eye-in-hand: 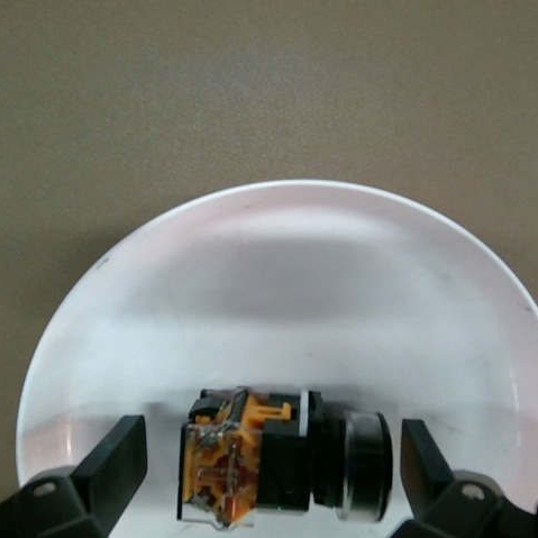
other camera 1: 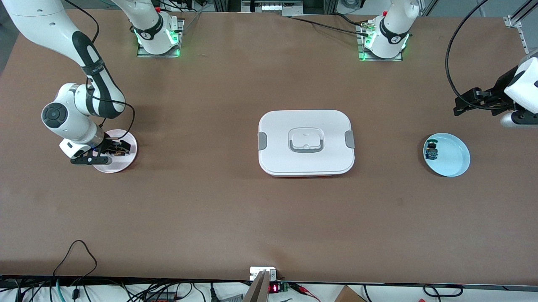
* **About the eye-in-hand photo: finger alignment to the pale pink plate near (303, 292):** 1.0cm to the right, 5.3cm up
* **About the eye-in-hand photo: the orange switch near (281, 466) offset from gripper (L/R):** 0.3cm to the right
